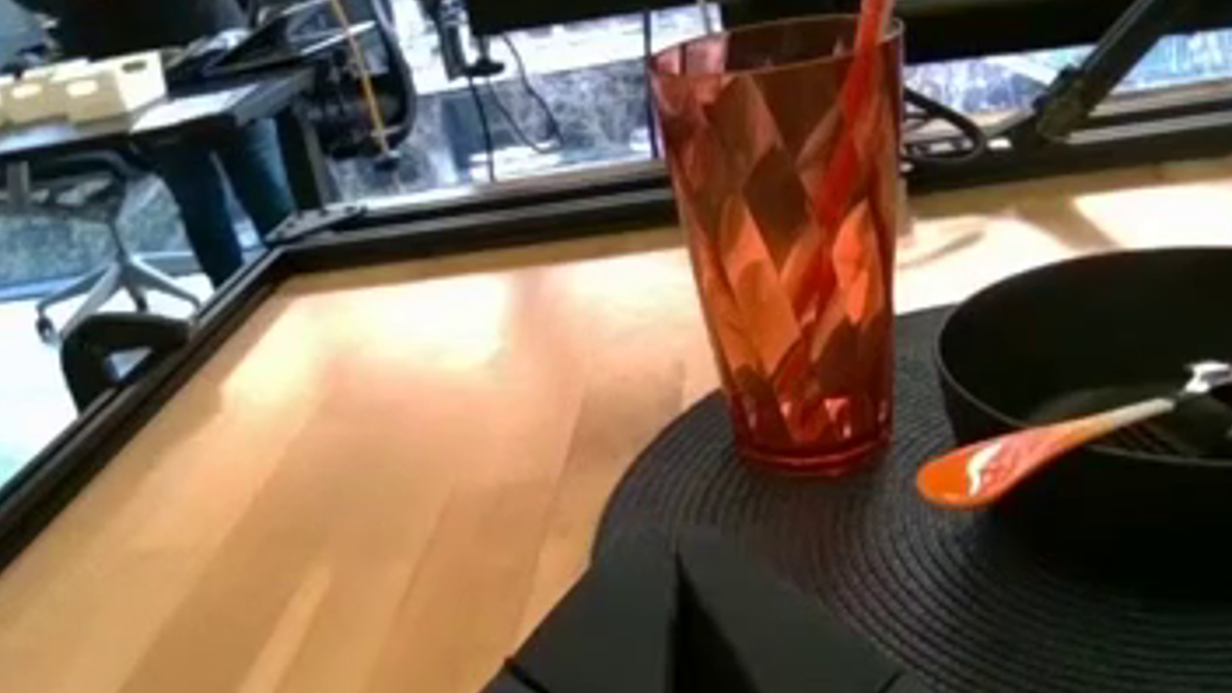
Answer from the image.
3.2 centimeters of clearance, enough for the cup @ (782, 173)? Answer yes or no. No
The cup @ (782, 173) — how long is it? 17.8 centimeters
